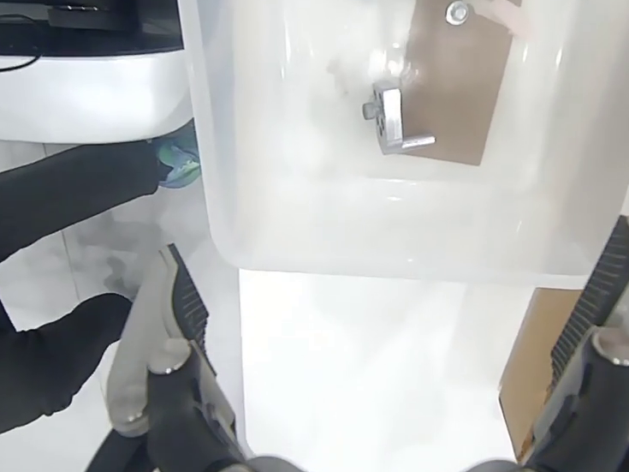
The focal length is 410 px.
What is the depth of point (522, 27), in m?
0.24
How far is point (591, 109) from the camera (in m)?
0.26
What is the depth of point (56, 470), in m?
1.64
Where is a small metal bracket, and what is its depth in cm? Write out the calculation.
Location: (384, 107)
Edges: (373, 93), (411, 148)
Apparent size = sqrt((411 - 373)**2 + (148 - 93)**2) = 67 px
Actual size ~ 4.2 cm
Depth = focal length * actual size / apparent size = 410 * 4.2 / 67 = 25.7 cm
